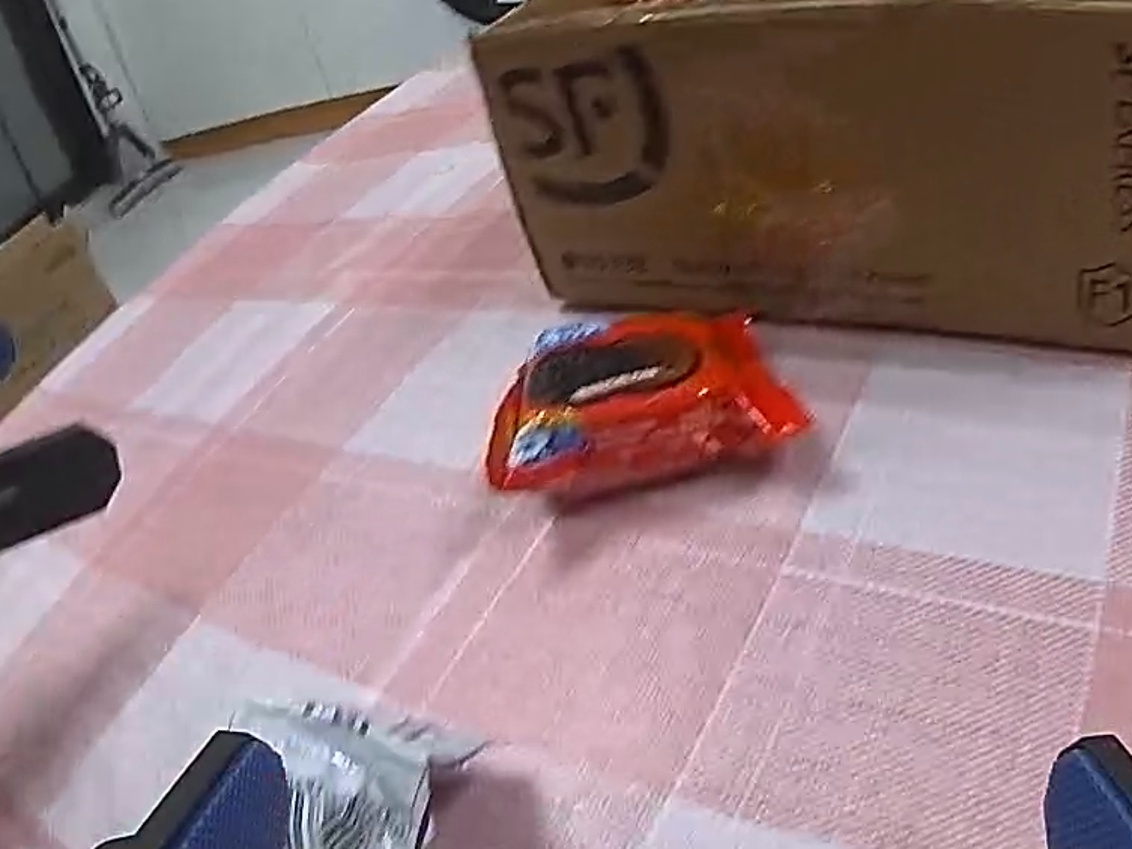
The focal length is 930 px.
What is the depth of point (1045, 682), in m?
0.190
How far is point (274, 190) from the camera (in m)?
0.557
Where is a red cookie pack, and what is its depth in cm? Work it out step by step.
Location: (633, 404)
Edges: (489, 435), (772, 370)
Span in the image = √((772 - 489)² + (435 - 370)²) = 290 px
Physical span ≈ 8.2 cm
Depth = focal length × physical span / span in the image = 930 × 8.2 / 290 = 26.3 cm
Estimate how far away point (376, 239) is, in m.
0.444
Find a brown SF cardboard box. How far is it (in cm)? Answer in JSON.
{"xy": [851, 172], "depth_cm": 25.7}
